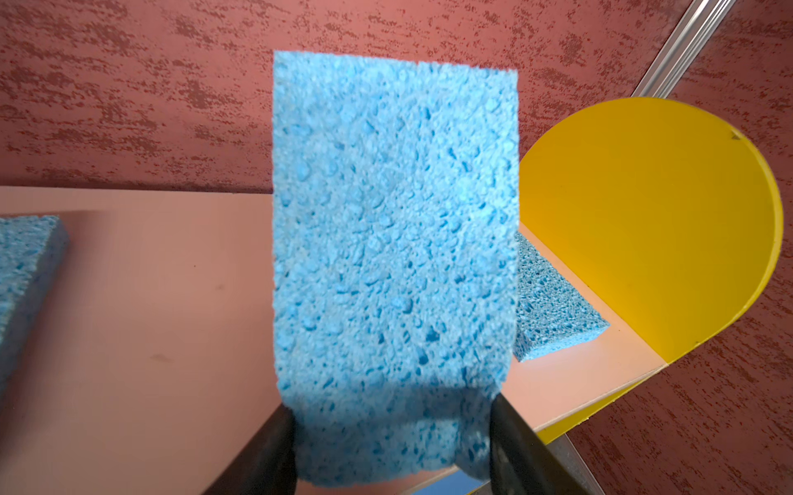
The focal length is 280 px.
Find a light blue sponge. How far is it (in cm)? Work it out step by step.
Location: (395, 138)
Opposite edges: (274, 269), (516, 269)
Apparent span = 516 − 274 = 242 px
Real span ≈ 7.2 cm
Depth = focal length × real span ÷ apparent span = 280 × 7.2 ÷ 242 = 8.3 cm
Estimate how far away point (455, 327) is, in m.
0.084
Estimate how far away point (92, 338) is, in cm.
11.8
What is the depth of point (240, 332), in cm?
13.6
